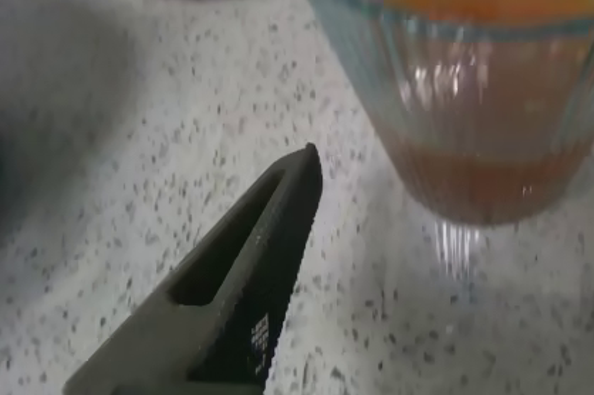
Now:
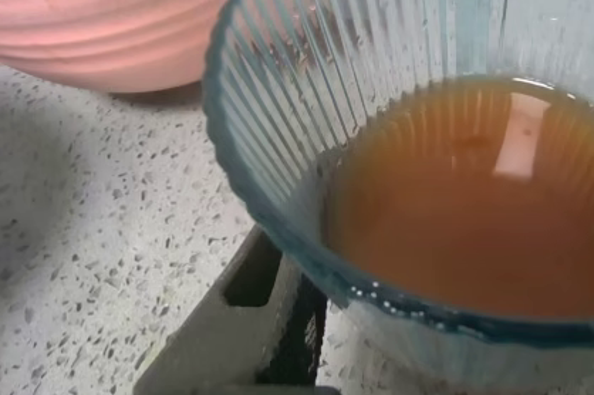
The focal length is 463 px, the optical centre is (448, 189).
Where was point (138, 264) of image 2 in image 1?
[197, 126]
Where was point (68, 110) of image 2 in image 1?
out of view
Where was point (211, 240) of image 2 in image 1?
[255, 106]
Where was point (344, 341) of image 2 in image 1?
[370, 183]
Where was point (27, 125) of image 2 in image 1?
[86, 13]
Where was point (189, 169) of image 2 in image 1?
[231, 49]
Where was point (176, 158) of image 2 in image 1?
[219, 39]
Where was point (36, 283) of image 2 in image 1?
[116, 141]
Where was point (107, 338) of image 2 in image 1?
[179, 181]
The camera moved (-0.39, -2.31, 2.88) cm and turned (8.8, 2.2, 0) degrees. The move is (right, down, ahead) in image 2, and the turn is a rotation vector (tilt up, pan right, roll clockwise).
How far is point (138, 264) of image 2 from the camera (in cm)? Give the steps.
Same point in image 1: (197, 126)
Lens distortion: small
Corrected for the turn = (197, 126) rotated by (-8.8, -2.2, 0) degrees = (176, 197)
Shift in y = 197 - 264 = -67 px
Pixels from centre = 197 - 189 = 8 px
Depth = (focal length * move down - pixels from centre * move ahead) / shift = (463 * (-2.31) - 8 * 2.88) / (-67) = (-1069.53 - 23.04) / (-67) = -1092.57 / (-67) = 16.3 cm
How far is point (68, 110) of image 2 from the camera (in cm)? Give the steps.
Same point in image 1: out of view, so can't triangulate
Estimated depth ~ 19.7 cm
